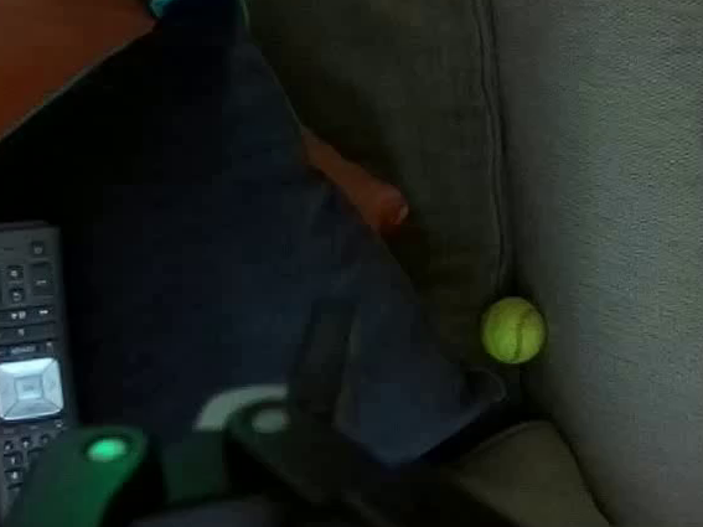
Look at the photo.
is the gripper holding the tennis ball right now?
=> no, the ball is lying off to the right, away from the gripper.
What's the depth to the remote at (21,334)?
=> I'd say 519 millimeters.
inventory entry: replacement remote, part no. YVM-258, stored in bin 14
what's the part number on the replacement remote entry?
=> YVM-258
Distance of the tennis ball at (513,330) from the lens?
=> Roughly 845 millimeters.
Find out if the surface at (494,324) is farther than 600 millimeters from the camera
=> Yes
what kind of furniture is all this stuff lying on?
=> a grey fabric couch
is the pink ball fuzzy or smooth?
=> the ball is yellow-green, not pink
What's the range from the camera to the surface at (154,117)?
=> 547 millimeters.
